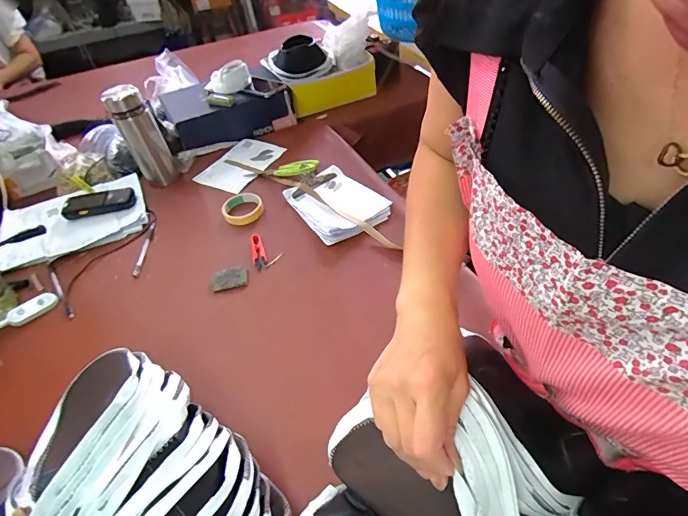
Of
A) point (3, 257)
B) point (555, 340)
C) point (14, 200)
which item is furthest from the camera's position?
point (14, 200)

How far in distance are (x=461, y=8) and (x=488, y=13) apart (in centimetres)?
2.2

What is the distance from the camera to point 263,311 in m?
0.722

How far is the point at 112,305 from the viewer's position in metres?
0.767

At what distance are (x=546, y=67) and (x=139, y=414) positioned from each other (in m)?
0.486

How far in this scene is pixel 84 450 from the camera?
1.390 feet

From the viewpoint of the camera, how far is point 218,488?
403 mm

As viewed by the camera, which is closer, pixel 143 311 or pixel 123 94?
pixel 143 311

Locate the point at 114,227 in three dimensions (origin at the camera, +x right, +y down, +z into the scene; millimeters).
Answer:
(-493, -64, 902)

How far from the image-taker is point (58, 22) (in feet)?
6.807

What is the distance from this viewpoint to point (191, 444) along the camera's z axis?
1.439ft

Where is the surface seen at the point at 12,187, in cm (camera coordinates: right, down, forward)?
(-80.2, -16.9, 103.1)

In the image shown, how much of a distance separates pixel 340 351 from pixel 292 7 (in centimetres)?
248.6

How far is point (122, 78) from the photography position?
1.674 metres

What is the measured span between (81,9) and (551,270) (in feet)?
8.105

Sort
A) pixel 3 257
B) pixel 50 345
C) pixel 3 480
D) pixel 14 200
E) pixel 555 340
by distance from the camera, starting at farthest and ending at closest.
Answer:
pixel 14 200, pixel 3 257, pixel 50 345, pixel 3 480, pixel 555 340

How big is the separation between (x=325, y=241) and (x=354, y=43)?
2.263 ft

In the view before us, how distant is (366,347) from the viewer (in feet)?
2.226

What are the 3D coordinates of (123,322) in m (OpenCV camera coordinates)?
(-0.391, 0.117, 0.739)

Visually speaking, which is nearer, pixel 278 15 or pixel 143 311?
pixel 143 311

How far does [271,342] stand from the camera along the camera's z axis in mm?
693

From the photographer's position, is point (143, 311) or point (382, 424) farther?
point (143, 311)

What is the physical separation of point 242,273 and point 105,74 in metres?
1.363
